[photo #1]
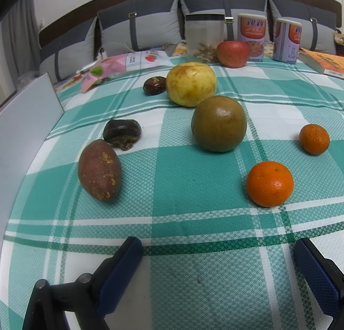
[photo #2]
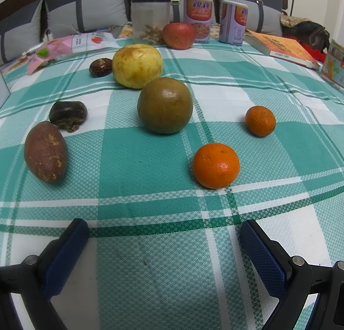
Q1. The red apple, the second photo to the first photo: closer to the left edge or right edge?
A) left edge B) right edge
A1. B

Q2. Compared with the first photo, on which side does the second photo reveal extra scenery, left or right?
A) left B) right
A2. B

